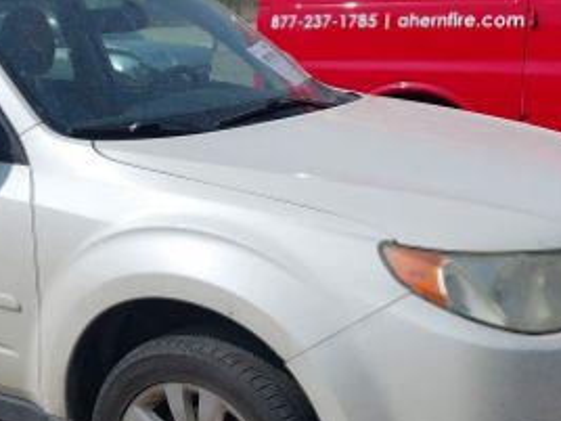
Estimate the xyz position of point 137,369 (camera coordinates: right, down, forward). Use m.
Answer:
(-0.39, 0.43, 3.22)

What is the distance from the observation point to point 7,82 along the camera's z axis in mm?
3534

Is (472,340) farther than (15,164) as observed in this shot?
No

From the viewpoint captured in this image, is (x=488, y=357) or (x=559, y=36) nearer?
(x=488, y=357)

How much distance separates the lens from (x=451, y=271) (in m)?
2.87

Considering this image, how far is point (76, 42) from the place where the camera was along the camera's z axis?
388 centimetres

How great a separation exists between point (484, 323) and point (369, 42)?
14.9 ft

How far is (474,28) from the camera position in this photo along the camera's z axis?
6.82 metres

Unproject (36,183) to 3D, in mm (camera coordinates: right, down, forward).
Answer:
(-691, -78, 3374)

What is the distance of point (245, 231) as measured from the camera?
3.03m

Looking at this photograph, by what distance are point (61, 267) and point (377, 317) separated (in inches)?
38.0

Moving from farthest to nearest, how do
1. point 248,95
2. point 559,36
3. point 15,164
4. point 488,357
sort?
1. point 559,36
2. point 248,95
3. point 15,164
4. point 488,357

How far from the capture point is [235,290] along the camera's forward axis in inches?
118

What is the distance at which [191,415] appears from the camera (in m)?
3.18

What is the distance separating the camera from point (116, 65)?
3915mm

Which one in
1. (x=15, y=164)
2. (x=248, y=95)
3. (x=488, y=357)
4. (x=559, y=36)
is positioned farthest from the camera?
(x=559, y=36)

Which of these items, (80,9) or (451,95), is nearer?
(80,9)

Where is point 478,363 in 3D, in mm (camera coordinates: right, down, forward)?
(451, 351, 2798)

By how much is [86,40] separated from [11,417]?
1243mm

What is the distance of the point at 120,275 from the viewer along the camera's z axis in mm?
3181

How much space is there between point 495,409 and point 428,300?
29 cm

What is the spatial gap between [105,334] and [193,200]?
539 millimetres

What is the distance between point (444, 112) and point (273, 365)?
5.48 ft
